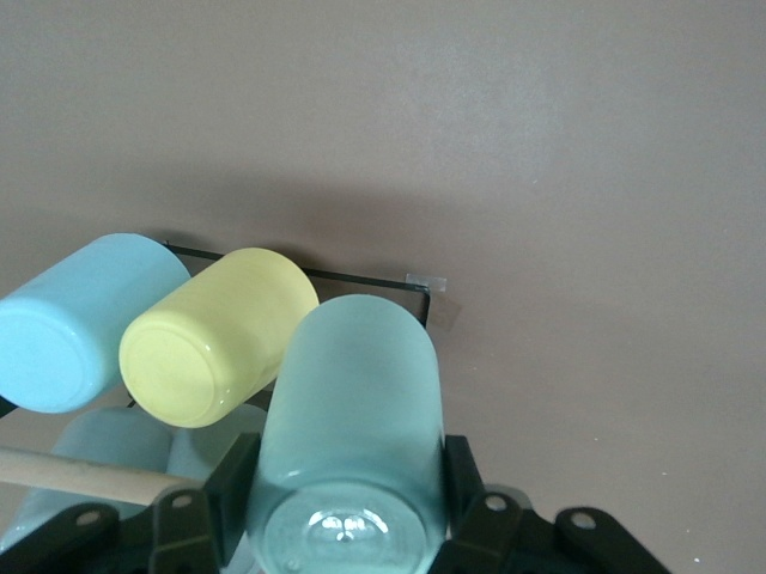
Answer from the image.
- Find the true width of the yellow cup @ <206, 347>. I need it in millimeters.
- approximately 62 mm
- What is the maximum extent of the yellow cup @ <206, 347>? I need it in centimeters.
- approximately 10.2 cm
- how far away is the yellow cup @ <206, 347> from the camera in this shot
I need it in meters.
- approximately 0.193 m
